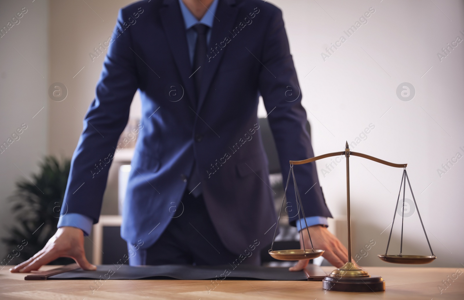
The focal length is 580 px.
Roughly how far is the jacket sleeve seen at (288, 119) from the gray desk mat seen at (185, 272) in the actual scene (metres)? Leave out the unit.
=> 0.49
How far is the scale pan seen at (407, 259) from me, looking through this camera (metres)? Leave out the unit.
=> 1.17
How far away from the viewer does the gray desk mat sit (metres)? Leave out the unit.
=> 1.36
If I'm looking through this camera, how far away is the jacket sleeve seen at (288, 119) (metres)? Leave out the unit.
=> 1.56
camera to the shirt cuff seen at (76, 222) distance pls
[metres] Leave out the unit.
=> 1.45
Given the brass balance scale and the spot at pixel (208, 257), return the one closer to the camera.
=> brass balance scale
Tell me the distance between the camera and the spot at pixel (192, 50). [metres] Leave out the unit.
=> 1.69
